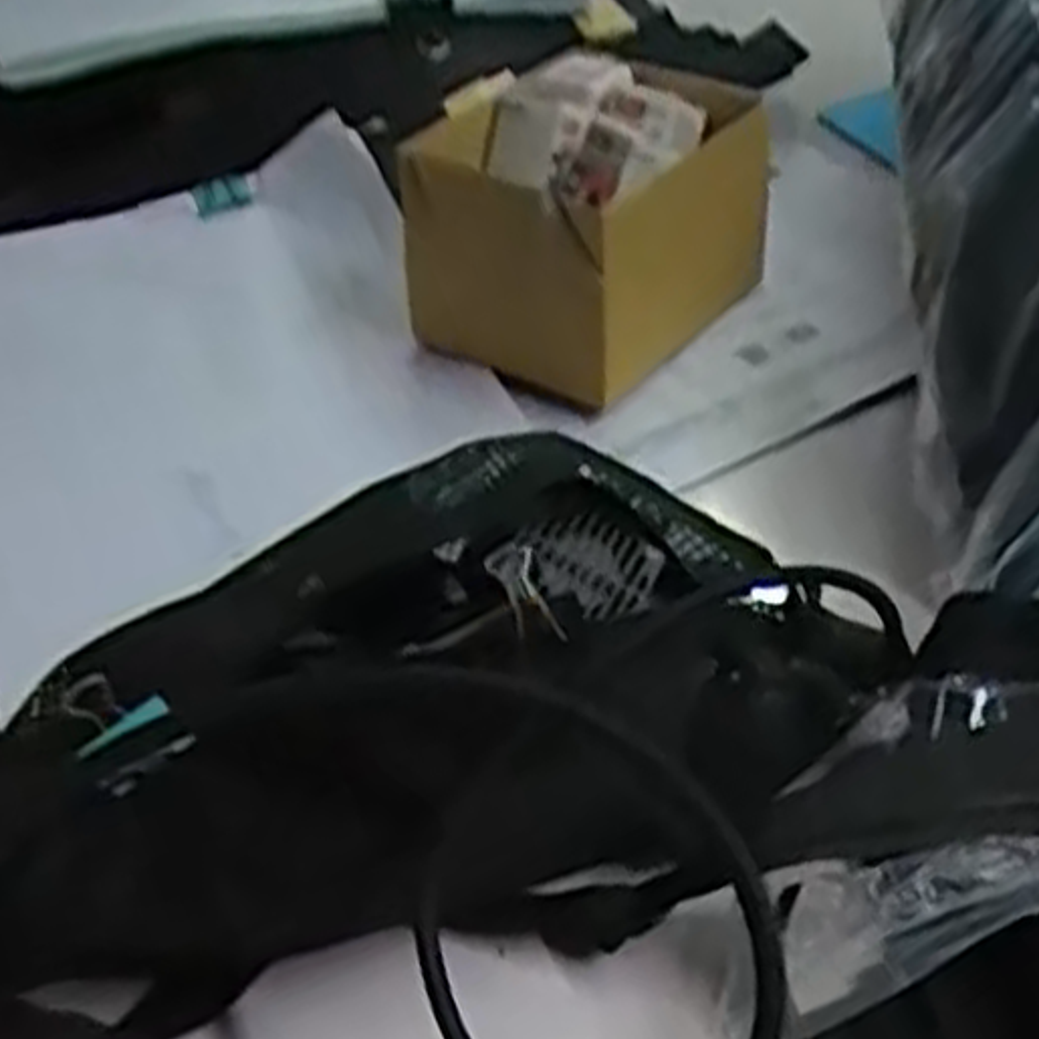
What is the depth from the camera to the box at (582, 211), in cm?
64.6
